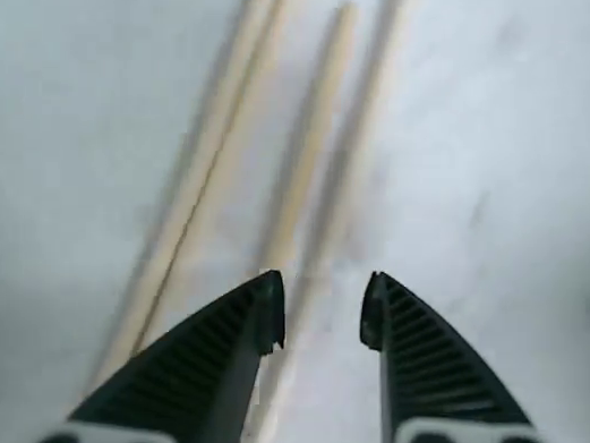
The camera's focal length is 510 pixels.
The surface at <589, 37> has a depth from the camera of 14.6 centimetres.
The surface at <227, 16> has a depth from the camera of 15.0 centimetres.
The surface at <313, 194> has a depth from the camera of 16.0 centimetres.
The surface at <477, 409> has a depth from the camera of 8.8 centimetres.
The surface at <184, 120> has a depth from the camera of 15.6 centimetres.
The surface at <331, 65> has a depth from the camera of 15.2 centimetres.
